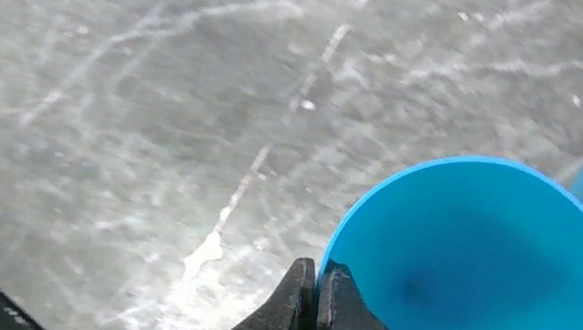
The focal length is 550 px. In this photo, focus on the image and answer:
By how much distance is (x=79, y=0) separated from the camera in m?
0.473

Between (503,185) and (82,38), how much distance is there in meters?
0.409

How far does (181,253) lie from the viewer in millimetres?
406

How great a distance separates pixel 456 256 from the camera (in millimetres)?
173

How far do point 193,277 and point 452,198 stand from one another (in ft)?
0.933

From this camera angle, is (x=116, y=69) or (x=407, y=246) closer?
(x=407, y=246)

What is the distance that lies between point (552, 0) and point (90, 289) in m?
0.389

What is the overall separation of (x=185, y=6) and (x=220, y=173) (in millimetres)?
134

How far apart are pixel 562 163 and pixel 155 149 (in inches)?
11.39

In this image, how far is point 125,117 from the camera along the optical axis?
1.445ft

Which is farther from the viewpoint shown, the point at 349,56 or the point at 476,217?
the point at 349,56

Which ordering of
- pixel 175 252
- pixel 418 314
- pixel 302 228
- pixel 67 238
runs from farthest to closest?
pixel 67 238, pixel 175 252, pixel 302 228, pixel 418 314

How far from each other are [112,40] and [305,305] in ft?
1.287

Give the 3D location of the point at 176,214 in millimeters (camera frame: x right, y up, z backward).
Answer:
(-84, -37, -412)

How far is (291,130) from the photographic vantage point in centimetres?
39.4

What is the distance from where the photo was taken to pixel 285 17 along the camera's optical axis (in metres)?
0.410

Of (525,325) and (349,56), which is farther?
(349,56)

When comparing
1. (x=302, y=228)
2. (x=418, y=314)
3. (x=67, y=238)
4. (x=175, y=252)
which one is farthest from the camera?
(x=67, y=238)

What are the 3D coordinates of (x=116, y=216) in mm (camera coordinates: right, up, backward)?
(-132, -40, -429)

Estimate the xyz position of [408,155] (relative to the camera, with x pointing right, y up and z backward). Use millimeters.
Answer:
(79, 6, -364)

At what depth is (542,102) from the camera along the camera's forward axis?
341mm

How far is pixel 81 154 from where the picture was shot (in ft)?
1.471

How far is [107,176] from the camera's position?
437 mm
